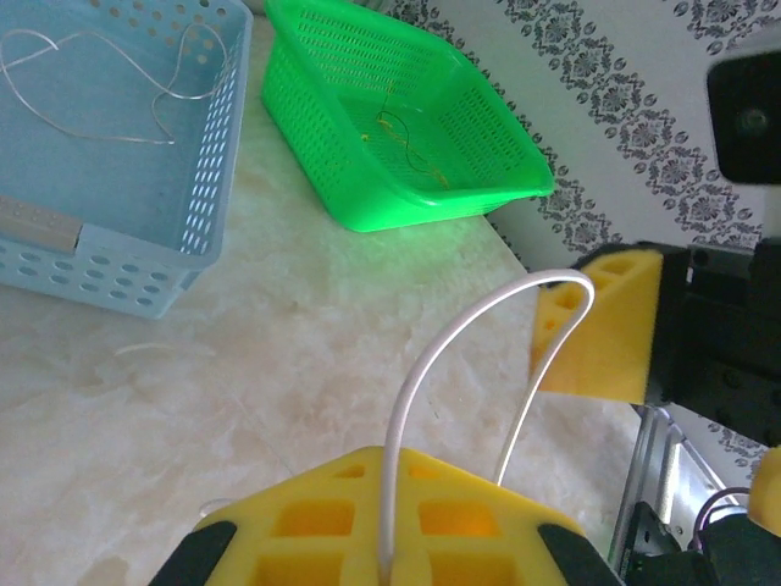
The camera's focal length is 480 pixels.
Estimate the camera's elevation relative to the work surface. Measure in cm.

28.8 centimeters.

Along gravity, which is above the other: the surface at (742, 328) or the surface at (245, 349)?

The surface at (742, 328).

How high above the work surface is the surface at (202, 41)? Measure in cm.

3.9 centimeters.

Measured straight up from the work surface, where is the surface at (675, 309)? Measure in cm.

23.7 centimeters.

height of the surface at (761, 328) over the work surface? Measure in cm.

25.6 centimeters.

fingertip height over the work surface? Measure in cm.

21.2 centimeters.

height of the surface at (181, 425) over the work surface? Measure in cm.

0.0 centimeters.

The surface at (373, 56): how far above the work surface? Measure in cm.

6.0 centimeters.

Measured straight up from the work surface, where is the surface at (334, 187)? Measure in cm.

3.3 centimeters.

